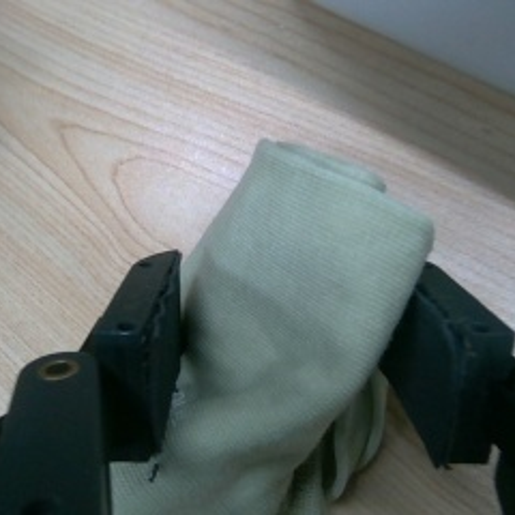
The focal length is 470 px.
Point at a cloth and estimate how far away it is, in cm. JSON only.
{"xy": [305, 262], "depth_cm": 8.0}
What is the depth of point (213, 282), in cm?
9.0
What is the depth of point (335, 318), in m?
0.078
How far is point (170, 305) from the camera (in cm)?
8.4
